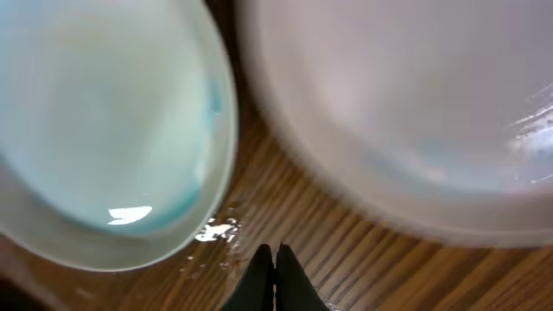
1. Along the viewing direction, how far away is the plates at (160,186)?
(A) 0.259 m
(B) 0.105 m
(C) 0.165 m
C
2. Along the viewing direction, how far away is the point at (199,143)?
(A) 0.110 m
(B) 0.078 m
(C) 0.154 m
C
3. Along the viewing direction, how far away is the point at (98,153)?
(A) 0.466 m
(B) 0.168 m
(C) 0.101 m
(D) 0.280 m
B
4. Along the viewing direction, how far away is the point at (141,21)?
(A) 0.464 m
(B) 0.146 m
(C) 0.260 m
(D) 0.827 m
B
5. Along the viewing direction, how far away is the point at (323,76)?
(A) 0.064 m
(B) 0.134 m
B
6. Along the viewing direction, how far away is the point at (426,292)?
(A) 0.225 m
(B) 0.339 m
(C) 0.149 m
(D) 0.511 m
C
